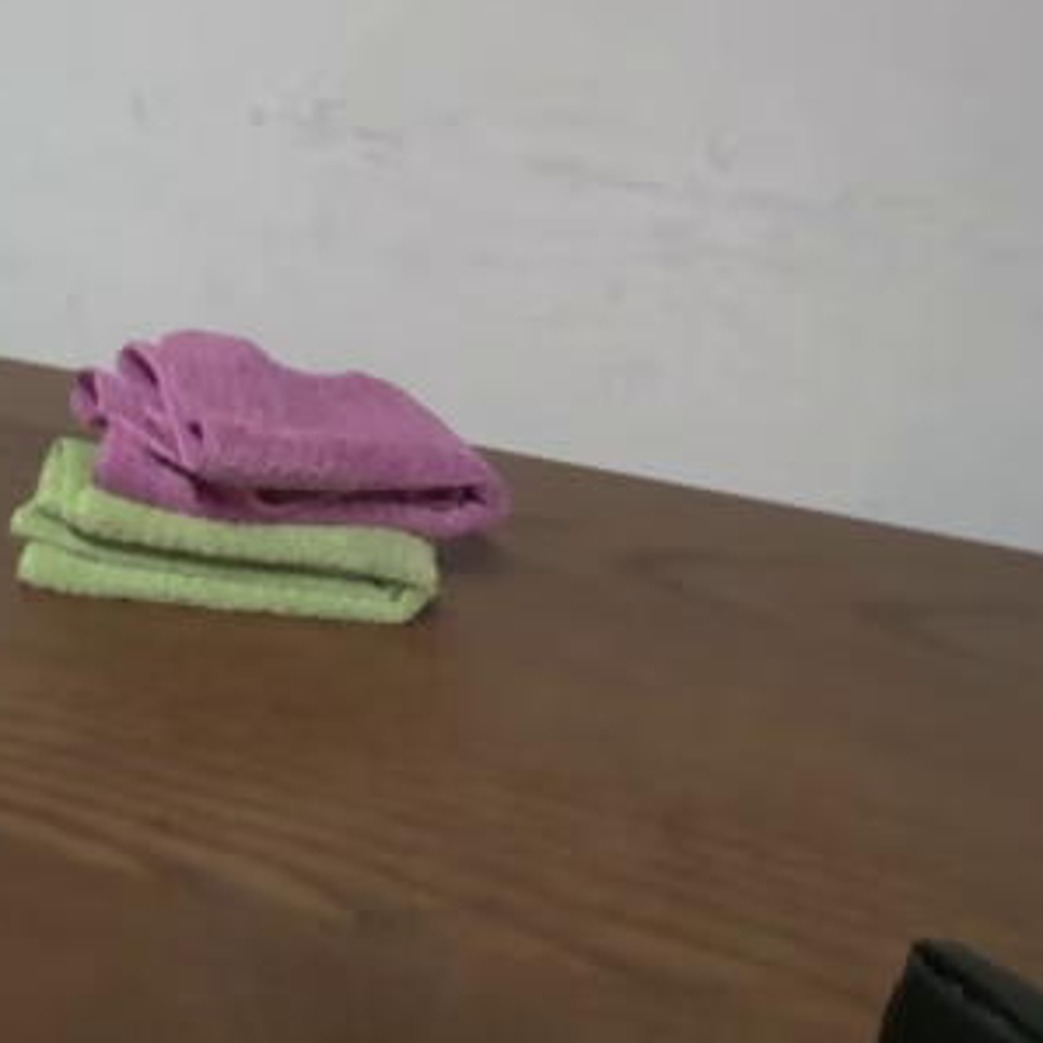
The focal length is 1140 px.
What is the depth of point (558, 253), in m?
0.600
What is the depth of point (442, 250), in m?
0.611
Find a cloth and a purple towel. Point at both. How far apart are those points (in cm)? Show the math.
Cloth: pixel (124, 551), depth ~ 43.7 cm
Purple towel: pixel (250, 442), depth ~ 42.0 cm
Offset in the image plane ~ 6.4 cm
Depth offset = 43.7 - 42.0 = 1.7 cm
Straight-line distance = sqrt(offset in the image plane**2 + depth offset**2) = sqrt(6.4**2 + 1.7**2) = 6.6 cm
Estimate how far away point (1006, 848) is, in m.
0.386
